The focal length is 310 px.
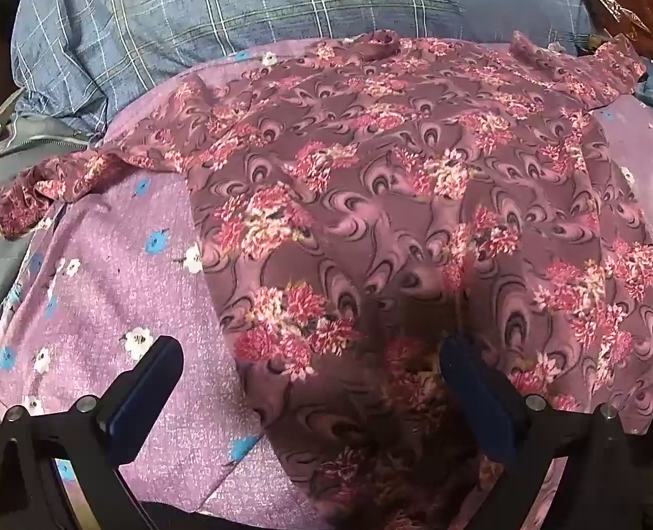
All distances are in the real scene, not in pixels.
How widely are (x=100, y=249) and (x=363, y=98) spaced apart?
0.276 meters

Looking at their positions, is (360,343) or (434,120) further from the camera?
(434,120)

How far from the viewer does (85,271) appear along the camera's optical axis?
21.1 cm

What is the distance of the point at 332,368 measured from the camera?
0.144m

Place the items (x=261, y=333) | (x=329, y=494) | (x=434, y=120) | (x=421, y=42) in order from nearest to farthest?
(x=329, y=494), (x=261, y=333), (x=434, y=120), (x=421, y=42)

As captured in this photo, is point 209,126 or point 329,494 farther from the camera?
point 209,126

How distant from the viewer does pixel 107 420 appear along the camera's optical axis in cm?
5.4

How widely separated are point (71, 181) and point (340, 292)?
13.56 inches

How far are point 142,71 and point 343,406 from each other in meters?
0.468

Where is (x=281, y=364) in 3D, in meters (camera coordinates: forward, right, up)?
(0.148, -0.023, -0.051)

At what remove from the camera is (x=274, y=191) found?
0.202m

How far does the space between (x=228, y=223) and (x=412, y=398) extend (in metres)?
0.154

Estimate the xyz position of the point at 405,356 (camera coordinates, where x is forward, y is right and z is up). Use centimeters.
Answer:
(14.3, 3.9, -4.5)

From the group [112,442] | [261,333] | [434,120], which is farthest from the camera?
[434,120]

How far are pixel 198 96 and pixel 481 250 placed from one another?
0.332m

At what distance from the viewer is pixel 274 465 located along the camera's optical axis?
0.130m

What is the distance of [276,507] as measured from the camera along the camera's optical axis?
0.387 feet

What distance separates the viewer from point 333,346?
0.149m

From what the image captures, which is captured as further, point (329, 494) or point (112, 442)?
point (329, 494)

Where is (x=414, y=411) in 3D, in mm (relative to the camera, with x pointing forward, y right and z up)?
(128, 42, -70)

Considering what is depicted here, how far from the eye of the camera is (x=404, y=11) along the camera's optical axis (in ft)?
0.973

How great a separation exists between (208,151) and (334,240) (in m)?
0.150

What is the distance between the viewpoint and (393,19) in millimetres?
306
